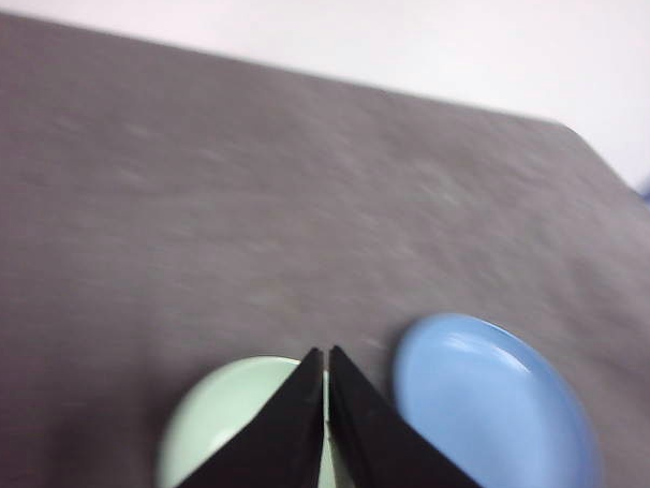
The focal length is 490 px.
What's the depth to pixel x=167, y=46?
66.1 centimeters.
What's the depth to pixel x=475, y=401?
44.3 centimeters.
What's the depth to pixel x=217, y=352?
38.0 centimeters.
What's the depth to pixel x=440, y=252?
59.4 centimeters.
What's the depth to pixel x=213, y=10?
64.2 centimeters.
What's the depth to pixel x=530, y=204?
77.9 centimeters.
